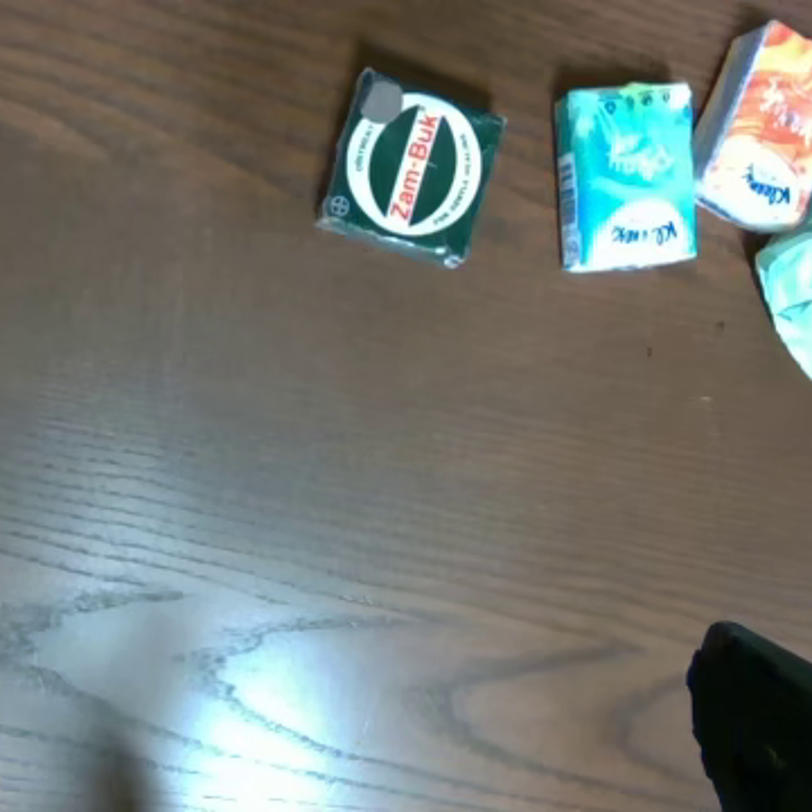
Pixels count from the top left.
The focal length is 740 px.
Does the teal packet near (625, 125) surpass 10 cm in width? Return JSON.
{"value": false}
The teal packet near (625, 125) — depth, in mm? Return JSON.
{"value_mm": 300}
